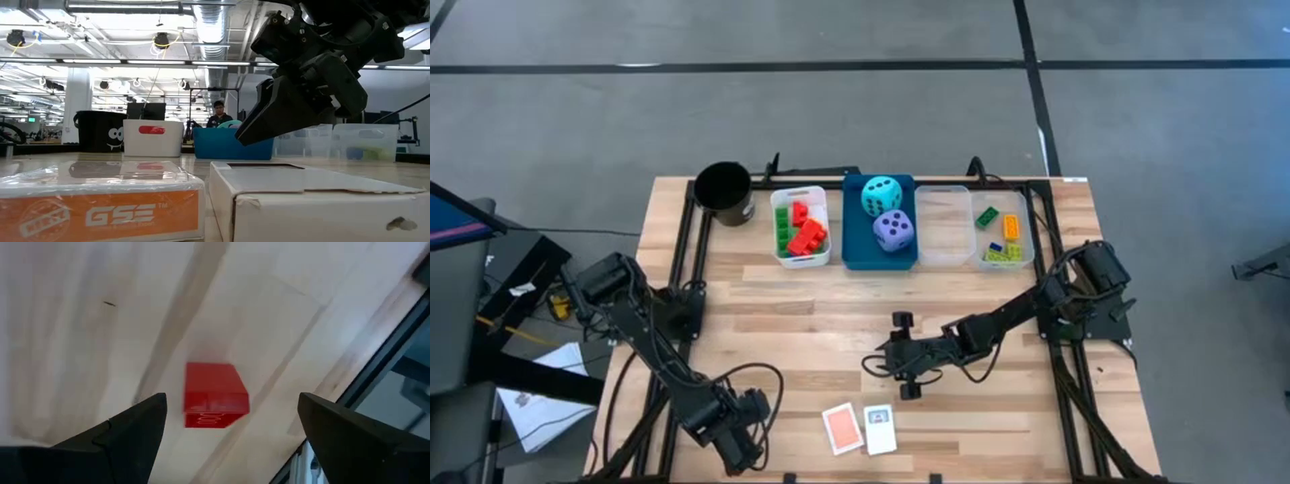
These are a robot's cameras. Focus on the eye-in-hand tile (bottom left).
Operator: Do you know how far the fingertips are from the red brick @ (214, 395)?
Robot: 1.2 centimetres.
